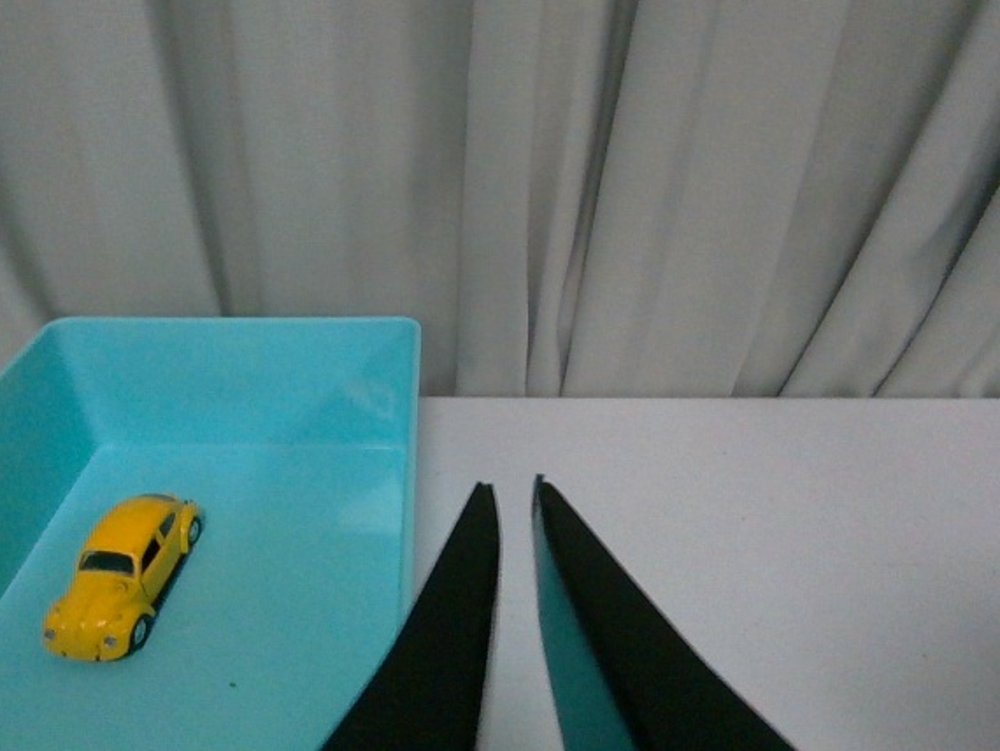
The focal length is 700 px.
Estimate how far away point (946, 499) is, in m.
0.48
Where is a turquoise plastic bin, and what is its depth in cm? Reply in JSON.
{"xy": [276, 421], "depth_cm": 49.1}
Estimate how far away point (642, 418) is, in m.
0.54
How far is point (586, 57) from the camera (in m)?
0.41
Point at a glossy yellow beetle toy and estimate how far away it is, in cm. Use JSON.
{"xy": [100, 620], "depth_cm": 34.7}
